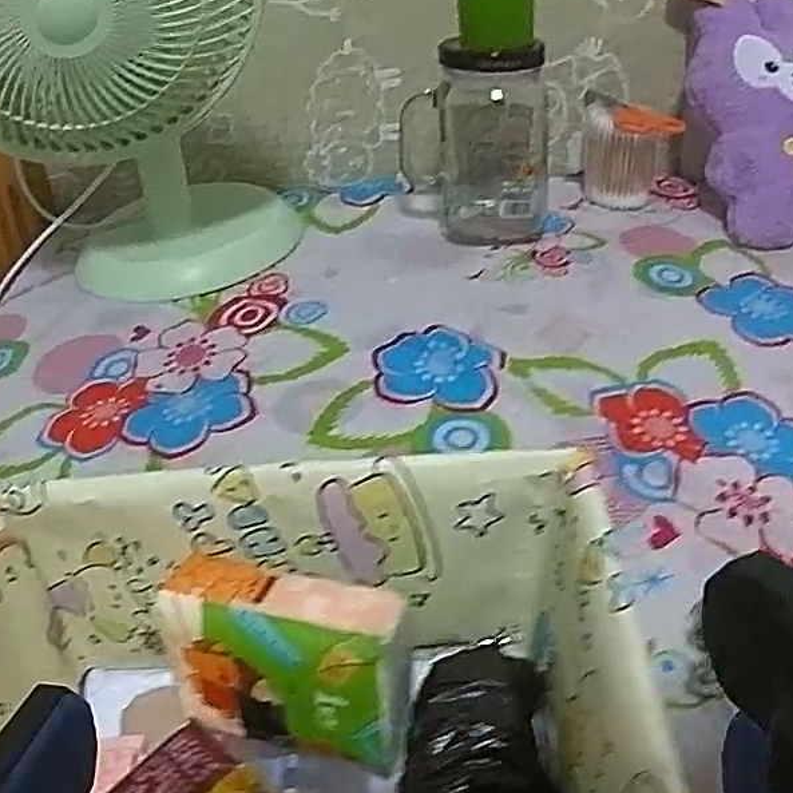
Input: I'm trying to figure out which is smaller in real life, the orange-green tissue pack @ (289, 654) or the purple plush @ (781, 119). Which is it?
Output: The orange-green tissue pack.
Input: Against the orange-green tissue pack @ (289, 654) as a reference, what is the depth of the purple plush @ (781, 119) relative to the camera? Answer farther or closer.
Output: Farther.
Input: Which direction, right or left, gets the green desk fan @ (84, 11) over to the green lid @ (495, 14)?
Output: Right.
